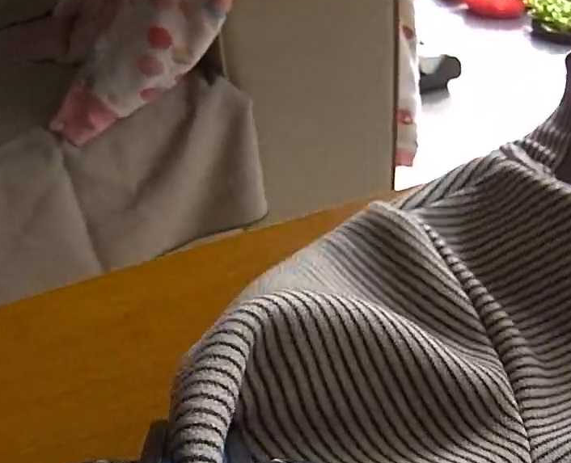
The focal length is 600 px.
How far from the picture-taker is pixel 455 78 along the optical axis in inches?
71.11

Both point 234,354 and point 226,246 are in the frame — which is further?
point 226,246

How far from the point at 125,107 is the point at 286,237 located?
38.1 centimetres

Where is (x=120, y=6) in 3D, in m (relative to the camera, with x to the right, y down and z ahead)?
(-0.173, -0.250, 0.615)

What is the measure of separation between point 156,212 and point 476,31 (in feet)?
6.709

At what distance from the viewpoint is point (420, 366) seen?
6.50 inches

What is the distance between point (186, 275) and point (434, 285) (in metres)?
0.131

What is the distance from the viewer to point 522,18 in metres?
2.419

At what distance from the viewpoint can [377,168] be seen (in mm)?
841

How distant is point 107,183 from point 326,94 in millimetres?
286

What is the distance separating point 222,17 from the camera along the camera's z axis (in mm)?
588

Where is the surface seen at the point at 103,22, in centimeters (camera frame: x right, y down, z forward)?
(-20.0, -24.5, 64.6)

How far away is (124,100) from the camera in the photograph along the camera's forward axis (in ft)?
2.023

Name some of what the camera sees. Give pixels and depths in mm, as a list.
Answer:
- striped sweater (551,339): 194 mm

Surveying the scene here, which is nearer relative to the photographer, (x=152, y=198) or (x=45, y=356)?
(x=45, y=356)

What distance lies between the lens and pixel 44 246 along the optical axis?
2.151 feet

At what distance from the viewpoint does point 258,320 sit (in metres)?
0.163

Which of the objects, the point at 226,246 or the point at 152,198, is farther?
the point at 152,198
